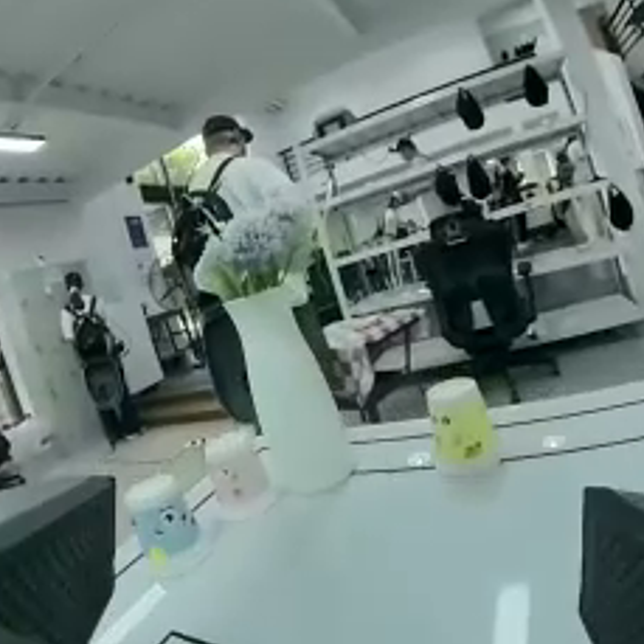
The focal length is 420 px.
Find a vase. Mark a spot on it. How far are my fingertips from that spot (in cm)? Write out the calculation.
Where the fingertips would meet: at (315, 482), depth: about 10.7 cm
Vase: at (299, 423), depth: about 46.1 cm
Forward = object depth - fingertip depth = 46.1 - 10.7 = 35.4 cm
Right of the fingertips: about -4.0 cm
Down from the fingertips: about 10.4 cm
Total distance = sqrt(forward^2 + right^2 + down^2) = sqrt(35.4^2 + (-4.0)^2 + 10.4^2) = 37.1 cm
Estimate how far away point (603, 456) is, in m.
0.35
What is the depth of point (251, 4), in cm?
264.3
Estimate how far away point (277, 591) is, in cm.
30.9
